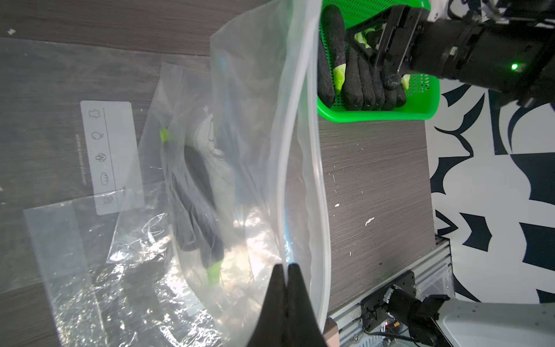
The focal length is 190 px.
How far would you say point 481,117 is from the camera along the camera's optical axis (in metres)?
0.524

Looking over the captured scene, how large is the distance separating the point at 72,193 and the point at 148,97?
14.6 cm

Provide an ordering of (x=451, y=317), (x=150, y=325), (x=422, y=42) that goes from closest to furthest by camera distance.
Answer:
(x=422, y=42), (x=150, y=325), (x=451, y=317)

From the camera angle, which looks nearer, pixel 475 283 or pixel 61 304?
pixel 61 304

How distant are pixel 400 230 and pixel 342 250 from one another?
212mm

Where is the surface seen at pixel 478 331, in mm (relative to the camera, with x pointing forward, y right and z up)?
(319, 322, -255)

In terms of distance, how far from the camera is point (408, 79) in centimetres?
45.7

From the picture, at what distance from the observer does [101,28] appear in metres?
0.257

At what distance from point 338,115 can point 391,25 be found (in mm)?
121

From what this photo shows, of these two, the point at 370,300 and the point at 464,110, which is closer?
the point at 370,300

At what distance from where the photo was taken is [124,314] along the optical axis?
0.853 ft

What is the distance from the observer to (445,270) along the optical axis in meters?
0.622

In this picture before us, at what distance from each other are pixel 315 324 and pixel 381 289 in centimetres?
53.8

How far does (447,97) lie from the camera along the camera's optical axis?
0.581 meters

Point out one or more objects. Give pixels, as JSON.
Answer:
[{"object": "eggplant", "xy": [198, 204]}, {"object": "zip-top bag", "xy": [257, 134]}]

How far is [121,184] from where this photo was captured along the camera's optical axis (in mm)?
262

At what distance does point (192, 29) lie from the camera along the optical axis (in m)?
0.307

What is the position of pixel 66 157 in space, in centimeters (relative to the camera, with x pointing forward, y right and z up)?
(23.8, -26.6, 1.1)
